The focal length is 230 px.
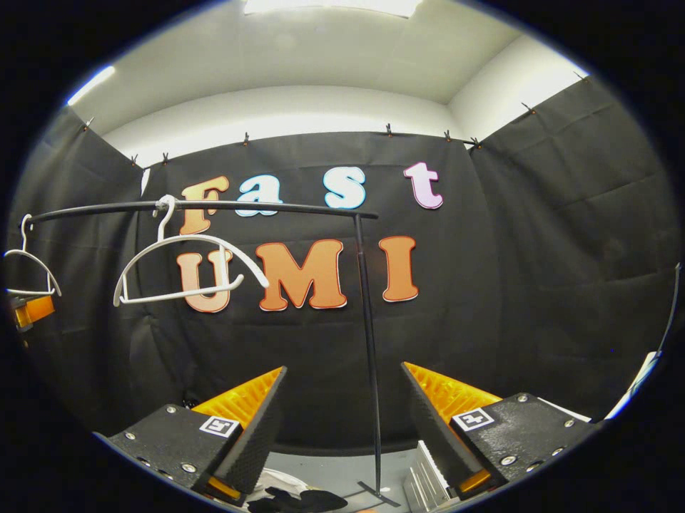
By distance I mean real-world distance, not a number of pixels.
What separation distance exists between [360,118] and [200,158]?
1.547 m

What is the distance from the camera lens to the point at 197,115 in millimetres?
1442

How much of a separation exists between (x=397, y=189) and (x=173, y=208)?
3.341 ft

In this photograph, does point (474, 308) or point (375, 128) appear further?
point (375, 128)

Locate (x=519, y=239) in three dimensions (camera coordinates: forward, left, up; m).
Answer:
(0.967, -0.964, 0.111)

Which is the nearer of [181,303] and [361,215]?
[361,215]

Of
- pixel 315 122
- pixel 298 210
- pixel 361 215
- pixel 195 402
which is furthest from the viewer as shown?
pixel 315 122

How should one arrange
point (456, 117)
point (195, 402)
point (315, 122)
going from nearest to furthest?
1. point (195, 402)
2. point (315, 122)
3. point (456, 117)

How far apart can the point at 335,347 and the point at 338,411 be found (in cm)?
42.3

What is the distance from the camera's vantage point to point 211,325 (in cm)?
92.2

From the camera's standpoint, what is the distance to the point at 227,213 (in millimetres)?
1016

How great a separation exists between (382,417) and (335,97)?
3073mm

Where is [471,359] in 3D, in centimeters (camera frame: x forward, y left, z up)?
(93.0, -67.2, -59.8)

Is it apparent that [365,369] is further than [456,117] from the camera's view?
No

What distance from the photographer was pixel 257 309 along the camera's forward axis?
0.949 metres

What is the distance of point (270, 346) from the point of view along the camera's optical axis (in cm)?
92.6

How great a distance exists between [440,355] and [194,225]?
144.7 centimetres

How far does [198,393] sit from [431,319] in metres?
1.340

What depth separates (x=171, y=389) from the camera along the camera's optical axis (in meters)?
0.748

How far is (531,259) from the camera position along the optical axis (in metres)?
0.895

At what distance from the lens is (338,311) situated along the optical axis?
0.971 m

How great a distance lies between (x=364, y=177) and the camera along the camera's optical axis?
43.26 inches

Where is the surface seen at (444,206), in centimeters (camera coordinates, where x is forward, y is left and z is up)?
(109.8, -53.8, 30.4)
